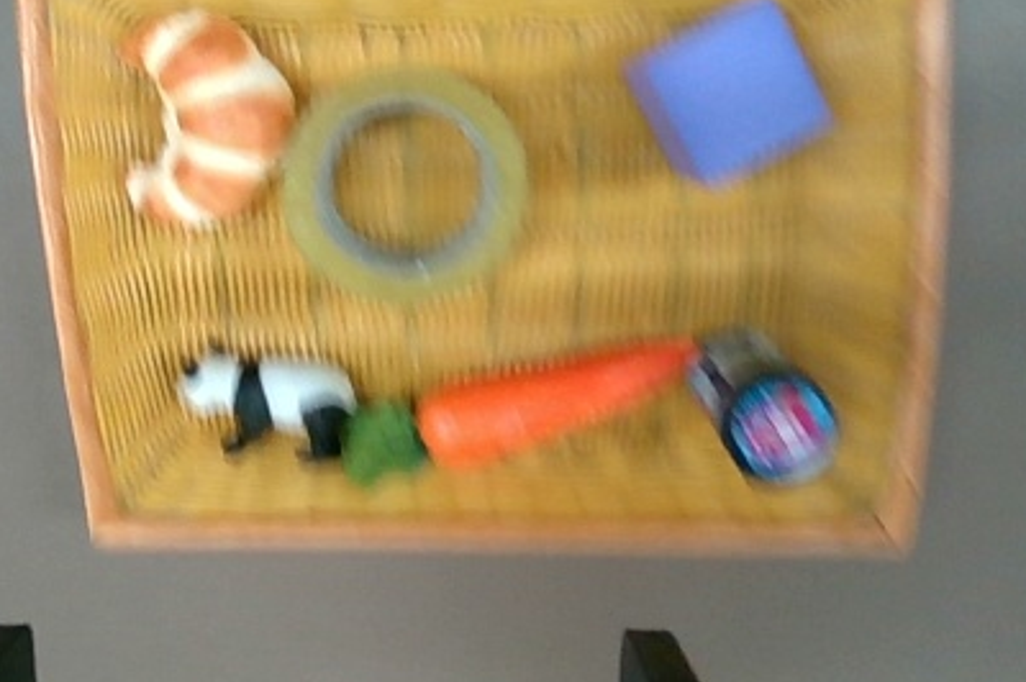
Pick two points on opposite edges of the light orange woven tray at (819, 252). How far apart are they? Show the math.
Actual size ≈ 40.1 cm
Edges: (44, 230), (942, 230)
Size in pixels = 942 - 44 = 898 px
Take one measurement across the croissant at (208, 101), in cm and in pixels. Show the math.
Actual size ≈ 9.7 cm
Edges: (205, 10), (213, 220)
Size in pixels = √((213 - 205)² + (220 - 10)²) = 210 px
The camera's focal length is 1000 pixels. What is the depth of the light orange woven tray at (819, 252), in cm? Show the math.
Depth = focal length × actual size / size in pixels = 1000 × 40.1 / 898 = 44.7 cm
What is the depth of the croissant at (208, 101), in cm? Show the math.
Depth = focal length × actual size / size in pixels = 1000 × 9.7 / 210 = 46.2 cm
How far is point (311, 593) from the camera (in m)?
0.560
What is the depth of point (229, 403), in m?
0.507
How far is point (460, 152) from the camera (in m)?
0.498
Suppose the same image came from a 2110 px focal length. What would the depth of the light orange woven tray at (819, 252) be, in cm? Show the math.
Depth = focal length × actual size / size in pixels = 2110 × 40.1 / 898 = 94.2 cm
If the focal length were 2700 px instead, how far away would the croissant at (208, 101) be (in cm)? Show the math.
Depth = focal length × actual size / size in pixels = 2700 × 9.7 / 210 = 124.7 cm
